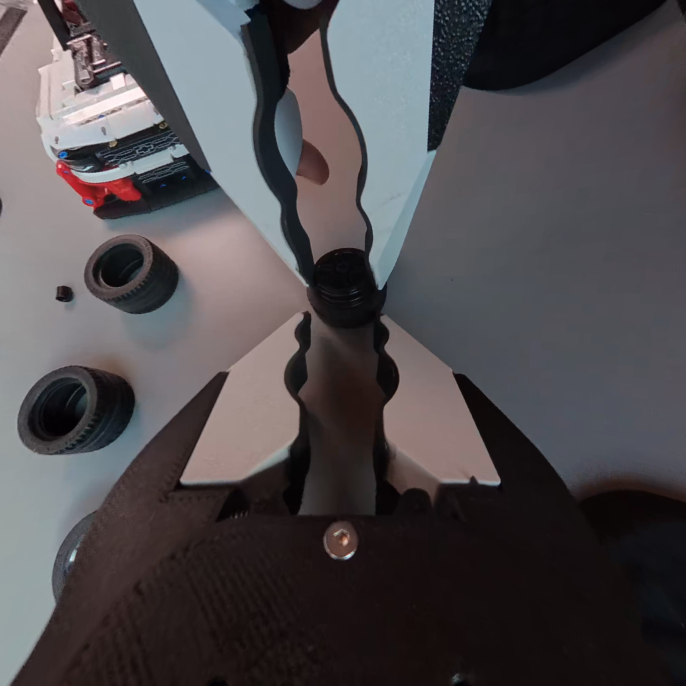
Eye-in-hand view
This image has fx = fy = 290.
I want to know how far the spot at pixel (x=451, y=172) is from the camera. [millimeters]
182 millimeters.
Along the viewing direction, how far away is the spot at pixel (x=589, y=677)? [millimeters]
37 millimeters.
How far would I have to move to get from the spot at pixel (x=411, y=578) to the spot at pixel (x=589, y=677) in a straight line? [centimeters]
2.3 centimeters.
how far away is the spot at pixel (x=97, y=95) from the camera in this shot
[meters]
0.169 meters.
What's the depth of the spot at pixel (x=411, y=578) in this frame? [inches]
1.8 inches.
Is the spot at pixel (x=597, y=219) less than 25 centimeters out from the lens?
Yes.
